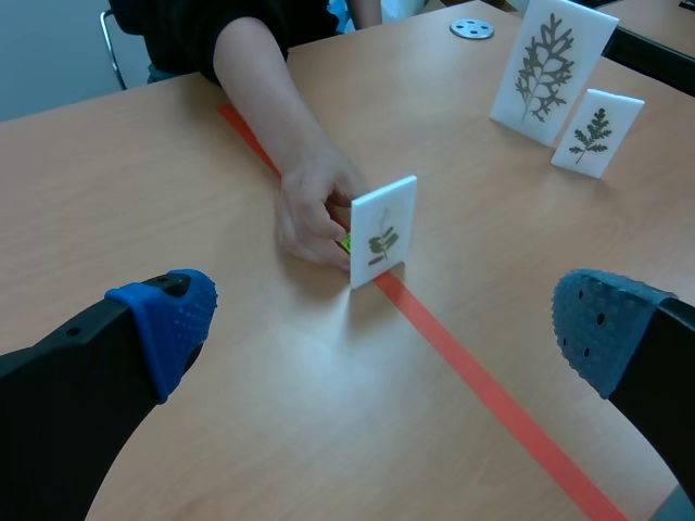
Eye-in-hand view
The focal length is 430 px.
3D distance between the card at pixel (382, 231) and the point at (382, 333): 0.083m.
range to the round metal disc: 0.731m.
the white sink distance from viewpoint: Not in this picture.
